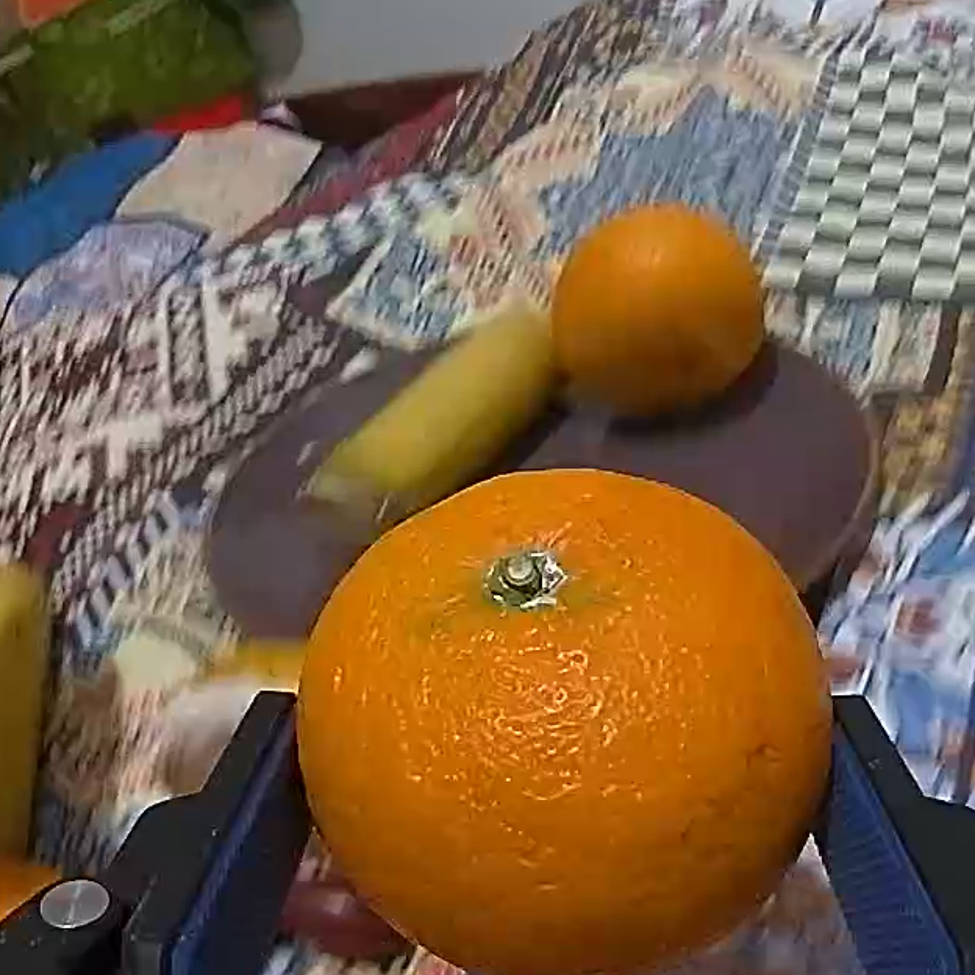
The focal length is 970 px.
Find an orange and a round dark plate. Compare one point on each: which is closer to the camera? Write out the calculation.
Orange: at (564, 724), depth: about 9.1 cm
Round dark plate: at (817, 444), depth: about 26.4 cm
Compare the depths: 9.1 < 26.4
Closer: orange
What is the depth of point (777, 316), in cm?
34.4
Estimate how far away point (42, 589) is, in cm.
27.2
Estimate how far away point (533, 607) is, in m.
0.099
